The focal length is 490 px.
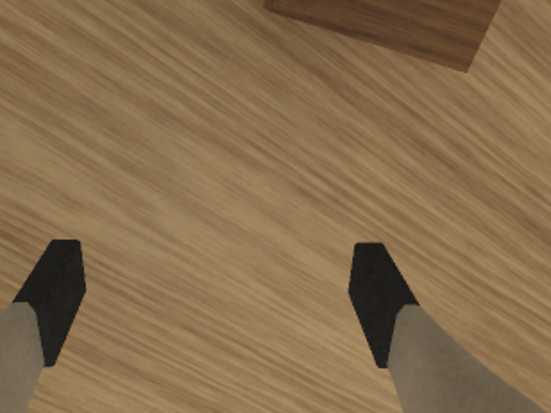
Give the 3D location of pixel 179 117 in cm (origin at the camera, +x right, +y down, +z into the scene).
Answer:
(-4.2, -3.9, 21.2)

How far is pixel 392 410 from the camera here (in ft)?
1.011

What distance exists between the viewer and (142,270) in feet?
0.800

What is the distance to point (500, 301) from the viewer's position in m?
0.280

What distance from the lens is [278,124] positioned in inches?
8.65

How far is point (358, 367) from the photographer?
290 mm

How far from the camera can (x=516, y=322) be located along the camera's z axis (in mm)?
288

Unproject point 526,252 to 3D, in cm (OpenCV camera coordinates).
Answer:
(12.9, 2.4, 26.8)

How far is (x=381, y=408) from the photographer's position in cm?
30.6

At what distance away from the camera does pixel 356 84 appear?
0.711ft

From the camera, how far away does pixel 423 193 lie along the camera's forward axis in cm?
24.5
